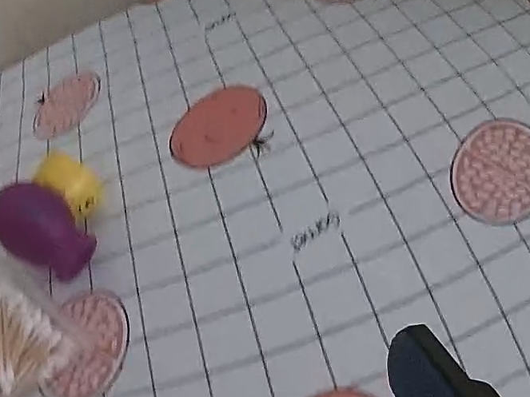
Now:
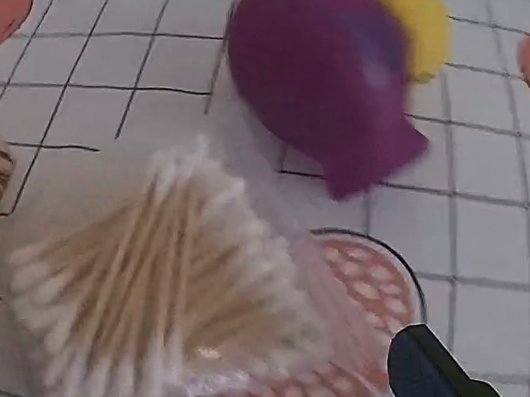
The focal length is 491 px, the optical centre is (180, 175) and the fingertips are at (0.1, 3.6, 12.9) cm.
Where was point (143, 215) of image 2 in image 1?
out of view
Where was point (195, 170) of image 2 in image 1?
[2, 297]
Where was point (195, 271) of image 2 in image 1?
[10, 338]
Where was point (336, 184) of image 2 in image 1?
[62, 278]
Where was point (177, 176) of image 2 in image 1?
out of view
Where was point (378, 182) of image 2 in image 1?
[89, 265]
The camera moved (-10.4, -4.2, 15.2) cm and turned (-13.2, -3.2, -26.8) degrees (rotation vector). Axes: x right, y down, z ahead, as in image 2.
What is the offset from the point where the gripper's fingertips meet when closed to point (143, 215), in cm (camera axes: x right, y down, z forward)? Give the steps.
Same point in image 1: out of view, so can't triangulate
Depth by eye ≈ 13.5 cm
Right of the camera = (x - centre x) * depth / focal length = (143 - 180) * 13.5 / 491 = -1.0 cm
Down from the camera = (y - centre y) * depth / focal length = (215 - 175) * 13.5 / 491 = 1.1 cm
From the fingertips = (right, down, depth) - fingertips = (-1.0, 1.1, 13.5) - (0.1, 3.6, 12.9) = (-1.1, -2.5, 0.6) cm
Between the fingers? no
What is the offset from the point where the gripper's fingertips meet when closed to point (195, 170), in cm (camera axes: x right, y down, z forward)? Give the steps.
Same point in image 1: (2, 297)
Lens distortion: too large to triangulate
Depth by eye ≈ 14.0 cm
Right of the camera = (x - centre x) * depth / focal length = (195 - 180) * 14.0 / 491 = 0.4 cm
Down from the camera = (y - centre y) * depth / focal length = (170 - 175) * 14.0 / 491 = -0.1 cm
From the fingertips = (right, down, depth) - fingertips = (0.4, -0.1, 14.0) - (0.1, 3.6, 12.9) = (0.3, -3.7, 1.1) cm
Between the fingers? no
